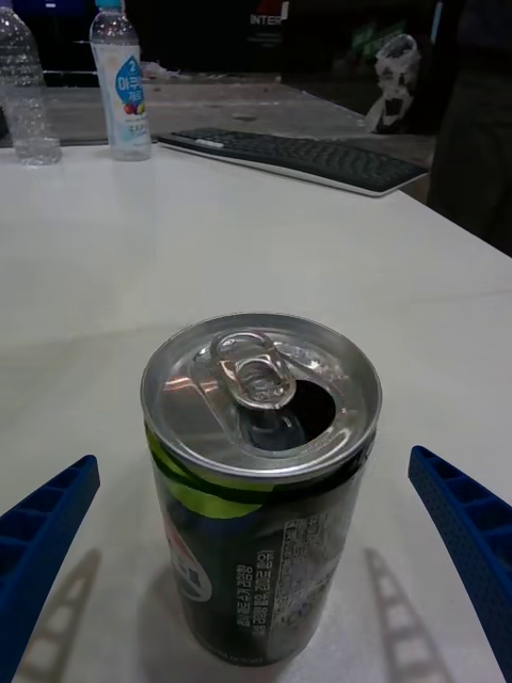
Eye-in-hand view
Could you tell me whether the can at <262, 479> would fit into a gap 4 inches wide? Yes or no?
Yes
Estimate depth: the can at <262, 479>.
3.0 inches
